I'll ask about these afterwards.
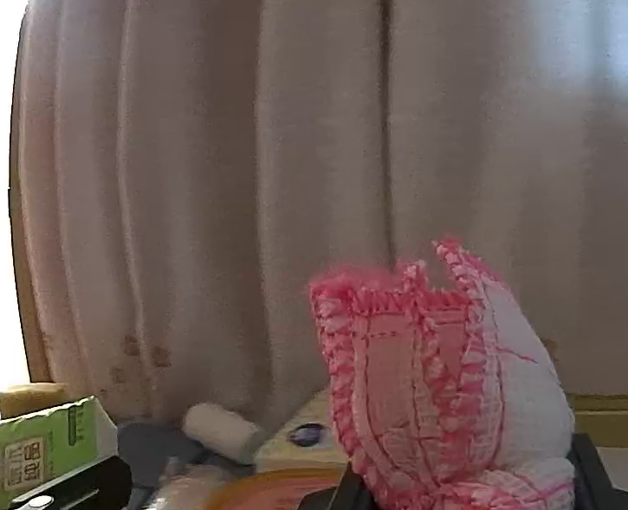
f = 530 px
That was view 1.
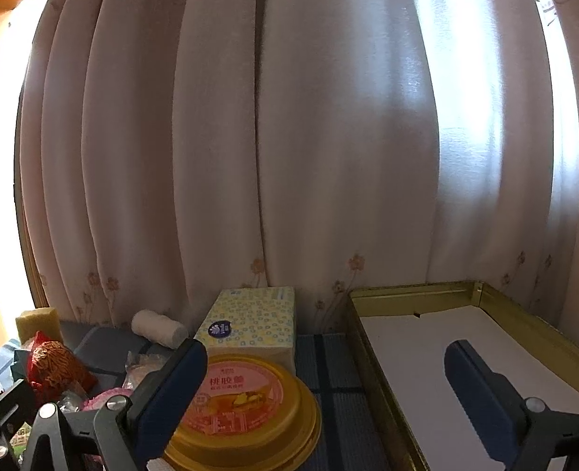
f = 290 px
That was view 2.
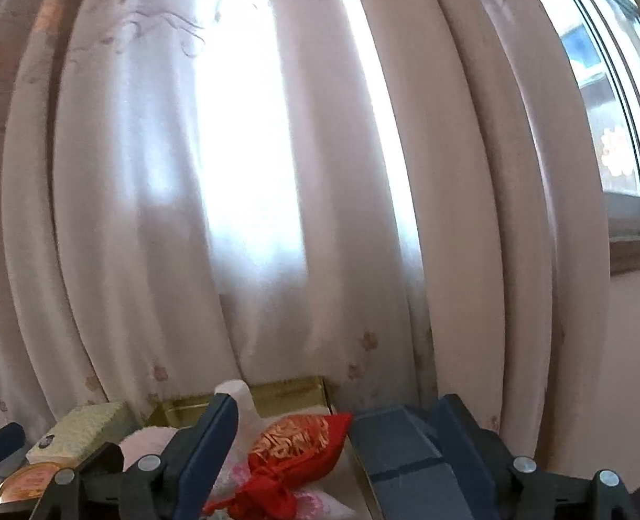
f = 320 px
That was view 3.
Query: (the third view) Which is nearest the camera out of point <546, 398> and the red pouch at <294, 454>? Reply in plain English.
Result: Of point <546, 398> and the red pouch at <294, 454>, the lower depth value goes to the red pouch at <294, 454>.
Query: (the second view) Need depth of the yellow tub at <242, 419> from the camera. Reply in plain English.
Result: The distance from the camera to the yellow tub at <242, 419> comes out to 144 mm.
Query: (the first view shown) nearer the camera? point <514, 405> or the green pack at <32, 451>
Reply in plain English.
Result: Between the green pack at <32, 451> and point <514, 405>, the nearer to the camera turns out to be point <514, 405>.
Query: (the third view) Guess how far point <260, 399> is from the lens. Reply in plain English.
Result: As far as I can tell, point <260, 399> is 335 mm from the camera.
